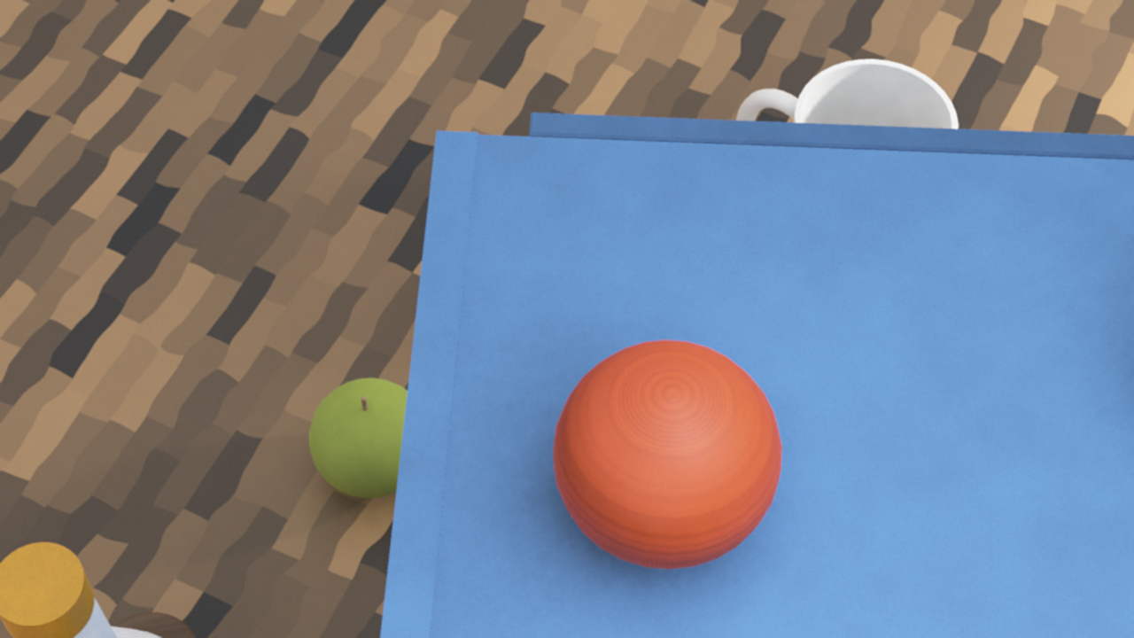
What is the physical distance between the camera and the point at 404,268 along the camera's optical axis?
3.480 feet

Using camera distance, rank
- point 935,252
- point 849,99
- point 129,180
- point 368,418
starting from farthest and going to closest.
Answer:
1. point 129,180
2. point 849,99
3. point 368,418
4. point 935,252

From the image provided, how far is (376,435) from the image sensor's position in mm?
937

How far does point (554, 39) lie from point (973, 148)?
0.444 m

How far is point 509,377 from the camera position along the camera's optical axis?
0.520 metres

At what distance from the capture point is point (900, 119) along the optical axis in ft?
3.370

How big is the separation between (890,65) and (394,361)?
12.07 inches

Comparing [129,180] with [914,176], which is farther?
[129,180]

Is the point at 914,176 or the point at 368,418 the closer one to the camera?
the point at 914,176

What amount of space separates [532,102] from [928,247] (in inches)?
23.89

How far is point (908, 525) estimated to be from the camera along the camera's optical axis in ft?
1.623

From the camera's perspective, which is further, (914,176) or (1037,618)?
(914,176)

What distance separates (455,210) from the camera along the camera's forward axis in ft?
1.809

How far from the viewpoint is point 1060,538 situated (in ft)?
1.616

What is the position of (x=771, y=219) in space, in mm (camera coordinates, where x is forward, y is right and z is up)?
(551, 59, 29)

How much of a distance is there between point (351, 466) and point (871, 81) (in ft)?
1.120

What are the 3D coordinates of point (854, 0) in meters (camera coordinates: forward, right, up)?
(1.177, 0.178, 0.197)

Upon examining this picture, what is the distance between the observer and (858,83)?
101.2 centimetres

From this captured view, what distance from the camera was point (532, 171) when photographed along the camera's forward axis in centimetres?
56.0

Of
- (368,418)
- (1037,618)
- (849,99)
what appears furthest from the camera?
(849,99)

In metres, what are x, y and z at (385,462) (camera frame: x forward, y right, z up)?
(0.939, -0.089, -0.071)

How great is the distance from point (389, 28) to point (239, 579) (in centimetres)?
37.6

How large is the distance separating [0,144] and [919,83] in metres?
0.527
